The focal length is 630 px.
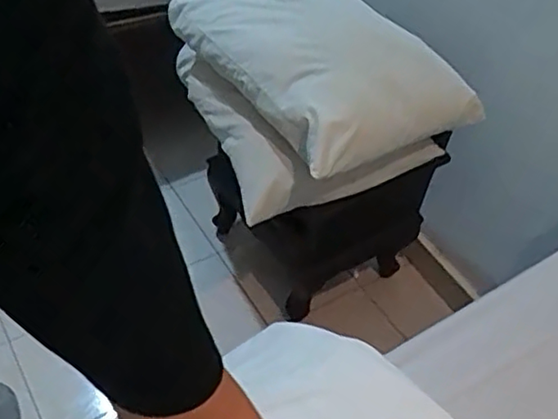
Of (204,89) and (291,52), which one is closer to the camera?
(291,52)

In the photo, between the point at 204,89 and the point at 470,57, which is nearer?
the point at 470,57

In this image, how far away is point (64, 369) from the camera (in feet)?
5.025

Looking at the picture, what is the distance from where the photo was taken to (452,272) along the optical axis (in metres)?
1.786

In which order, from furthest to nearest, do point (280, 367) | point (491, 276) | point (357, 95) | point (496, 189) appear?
point (491, 276) > point (496, 189) > point (357, 95) > point (280, 367)

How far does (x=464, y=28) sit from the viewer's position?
1186mm

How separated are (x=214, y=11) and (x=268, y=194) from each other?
0.434 metres

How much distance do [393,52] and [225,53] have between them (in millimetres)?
345

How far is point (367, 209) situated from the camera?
1471mm

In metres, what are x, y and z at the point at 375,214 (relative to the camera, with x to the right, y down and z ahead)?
(0.229, 0.013, 1.500)

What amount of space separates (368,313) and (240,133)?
73.1cm

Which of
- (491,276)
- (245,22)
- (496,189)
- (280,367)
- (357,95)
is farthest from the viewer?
(491,276)

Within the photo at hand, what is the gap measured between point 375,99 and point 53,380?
3.407ft

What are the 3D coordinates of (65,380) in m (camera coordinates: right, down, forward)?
(-0.529, 0.424, 1.534)

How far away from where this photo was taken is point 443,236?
174.1 centimetres

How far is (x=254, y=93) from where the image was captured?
1.240m

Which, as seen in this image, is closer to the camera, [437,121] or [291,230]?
[437,121]

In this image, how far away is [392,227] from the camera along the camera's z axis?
61.29 inches

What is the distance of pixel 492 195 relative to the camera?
1.506m

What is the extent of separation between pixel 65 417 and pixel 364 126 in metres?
1.004

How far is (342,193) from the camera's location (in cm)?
122.8

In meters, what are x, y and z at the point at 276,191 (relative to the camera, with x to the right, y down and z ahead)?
(-0.004, -0.036, 1.251)

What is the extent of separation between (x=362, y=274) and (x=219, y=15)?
2.624 feet
